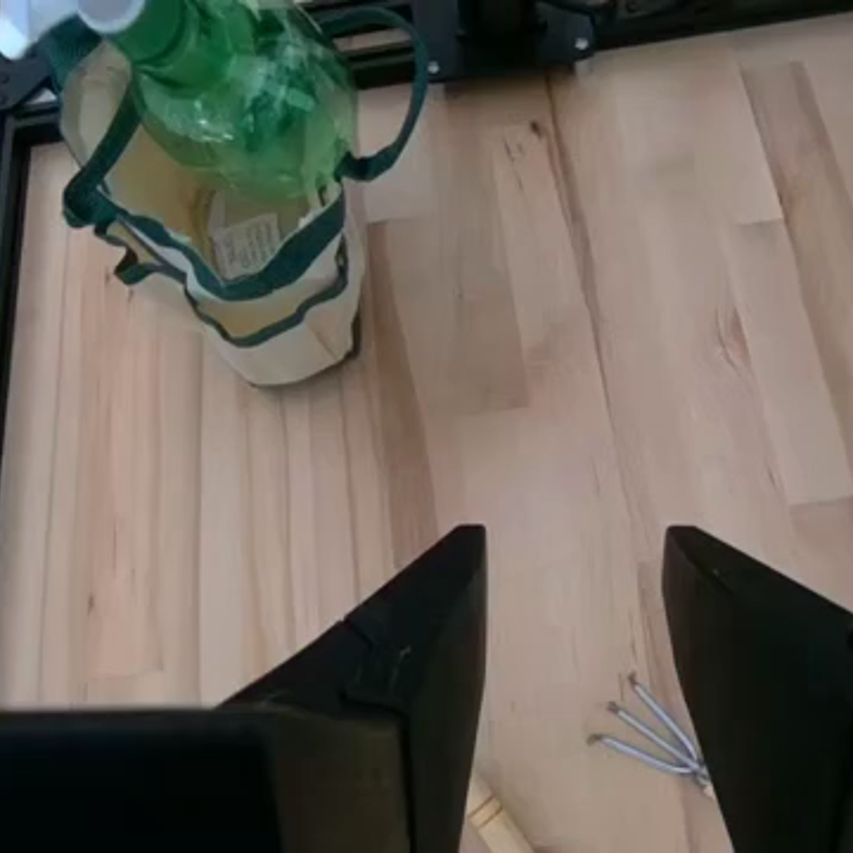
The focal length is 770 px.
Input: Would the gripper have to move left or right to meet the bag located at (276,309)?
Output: left
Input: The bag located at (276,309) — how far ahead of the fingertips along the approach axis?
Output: 279 millimeters
